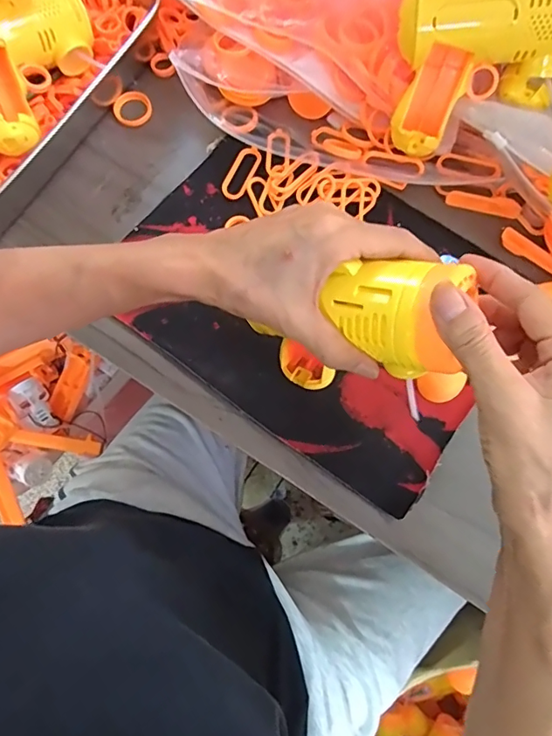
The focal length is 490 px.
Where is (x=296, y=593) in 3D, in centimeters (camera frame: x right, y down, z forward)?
(2.1, 22.6, 48.7)

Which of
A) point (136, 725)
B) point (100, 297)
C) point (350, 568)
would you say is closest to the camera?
point (136, 725)

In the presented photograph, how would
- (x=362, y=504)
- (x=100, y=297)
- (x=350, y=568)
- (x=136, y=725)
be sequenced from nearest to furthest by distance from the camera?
(x=136, y=725) < (x=100, y=297) < (x=362, y=504) < (x=350, y=568)

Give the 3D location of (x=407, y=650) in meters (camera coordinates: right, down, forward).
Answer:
(0.123, 0.264, 0.454)

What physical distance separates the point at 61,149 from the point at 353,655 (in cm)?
53.0

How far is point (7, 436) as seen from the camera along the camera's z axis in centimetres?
53.2

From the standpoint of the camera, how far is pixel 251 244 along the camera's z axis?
0.26 m

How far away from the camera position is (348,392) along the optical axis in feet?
1.28

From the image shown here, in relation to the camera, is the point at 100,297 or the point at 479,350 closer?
the point at 479,350

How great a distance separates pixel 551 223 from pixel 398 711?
0.65m

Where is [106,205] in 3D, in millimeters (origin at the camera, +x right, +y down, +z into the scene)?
(-151, -144, 434)

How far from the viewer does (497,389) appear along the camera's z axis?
0.715 ft

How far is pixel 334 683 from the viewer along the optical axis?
1.385 feet

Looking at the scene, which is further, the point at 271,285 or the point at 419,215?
the point at 419,215

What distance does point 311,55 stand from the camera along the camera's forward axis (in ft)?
1.38

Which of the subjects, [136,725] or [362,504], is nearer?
[136,725]

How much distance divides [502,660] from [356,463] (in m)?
0.16

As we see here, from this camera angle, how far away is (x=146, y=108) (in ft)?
1.50

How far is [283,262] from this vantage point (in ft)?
0.85

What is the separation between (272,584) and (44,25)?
50.5cm

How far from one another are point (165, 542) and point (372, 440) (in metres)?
0.17

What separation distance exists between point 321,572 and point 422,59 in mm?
462

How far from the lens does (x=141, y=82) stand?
1.538ft
